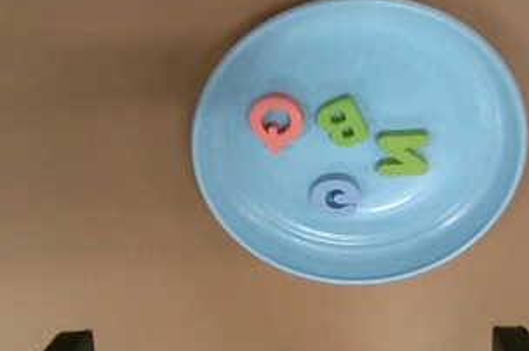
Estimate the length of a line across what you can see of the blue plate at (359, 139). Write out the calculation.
Real span ≈ 19.6 cm
Edge pixels: (194, 139), (526, 139)
Span in the image = 526 - 194 = 332 px
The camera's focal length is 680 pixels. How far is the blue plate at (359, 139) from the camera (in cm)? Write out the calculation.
Distance = focal length · real span / span in the image = 680 · 19.6 / 332 = 40.1 cm
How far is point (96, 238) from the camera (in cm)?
45.5
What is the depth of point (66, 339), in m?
0.139
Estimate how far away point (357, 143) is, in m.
0.412
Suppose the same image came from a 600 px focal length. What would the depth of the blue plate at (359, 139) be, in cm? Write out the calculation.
Distance = focal length · real span / span in the image = 600 · 19.6 / 332 = 35.4 cm
